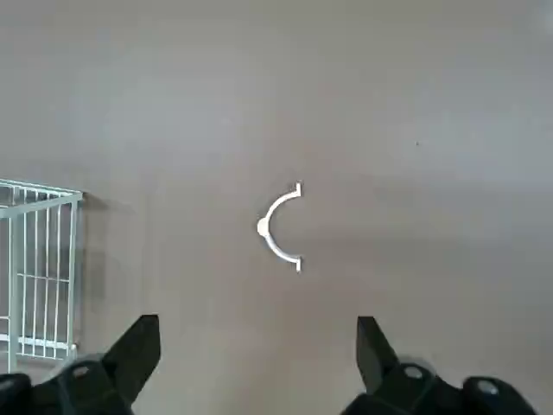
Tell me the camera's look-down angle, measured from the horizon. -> 81 deg.
